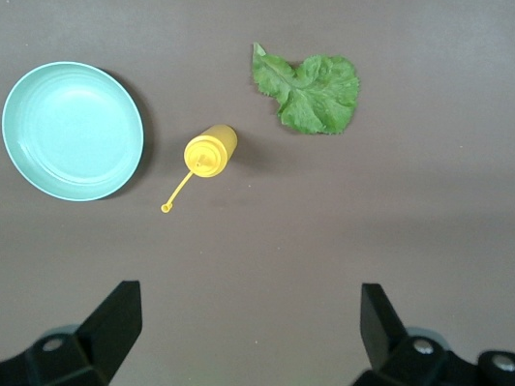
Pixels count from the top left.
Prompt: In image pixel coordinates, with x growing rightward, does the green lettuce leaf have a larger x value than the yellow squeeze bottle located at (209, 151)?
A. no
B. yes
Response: B.

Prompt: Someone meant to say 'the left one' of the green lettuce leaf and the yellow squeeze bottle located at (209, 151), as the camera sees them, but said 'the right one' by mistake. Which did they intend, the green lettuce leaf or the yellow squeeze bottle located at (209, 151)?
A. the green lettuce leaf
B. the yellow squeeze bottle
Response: B.

